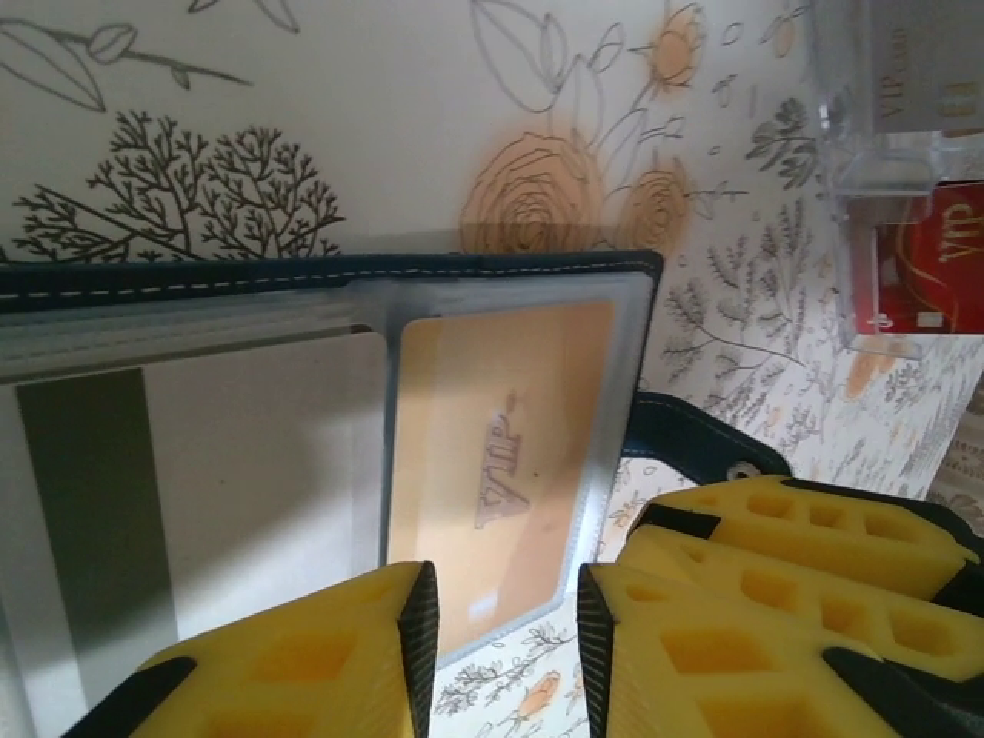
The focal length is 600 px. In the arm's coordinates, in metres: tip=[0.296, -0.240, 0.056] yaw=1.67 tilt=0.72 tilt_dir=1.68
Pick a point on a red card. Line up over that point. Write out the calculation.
Red card: at (923, 262)
Where the gripper would land: (399, 497)
Gap right in the picture: about 0.221 m
Gap up in the picture: about 0.008 m
Picture right, in the arm's axes = (cos(yaw), sin(yaw)) = (cos(1.67), sin(1.67)) = (-0.099, 0.995)
Picture up, in the arm's axes = (-sin(yaw), cos(yaw)) = (-0.995, -0.099)
Move = gap right * picture right + gap up * picture up = 0.221 * (-0.099, 0.995) + 0.008 * (-0.995, -0.099) = (-0.030, 0.219) m
New position = tip + move = (0.296, -0.240) + (-0.030, 0.219) = (0.266, -0.021) m
Length of the move = sqrt((-0.030)^2 + 0.219^2) = 0.221 m
Lined up before moving (within 0.02 m)? 0.221 >= 0.02, so no
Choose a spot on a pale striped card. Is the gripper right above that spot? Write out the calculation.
Pale striped card: at (200, 492)
Where the gripper would land: (399, 497)
Gap right in the picture: about -0.032 m
Gap up in the picture: about 0.018 m
Picture right, in the arm's axes = (cos(yaw), sin(yaw)) = (cos(1.67), sin(1.67)) = (-0.099, 0.995)
Picture up, in the arm's axes = (-sin(yaw), cos(yaw)) = (-0.995, -0.099)
Move = gap right * picture right + gap up * picture up = -0.032 * (-0.099, 0.995) + 0.018 * (-0.995, -0.099) = (-0.015, -0.034) m
New position = tip + move = (0.296, -0.240) + (-0.015, -0.034) = (0.281, -0.274) m
Length of the move = sqrt((-0.015)^2 + (-0.034)^2) = 0.037 m
Lined up (within 0.02 m)? 0.037 >= 0.02, so no
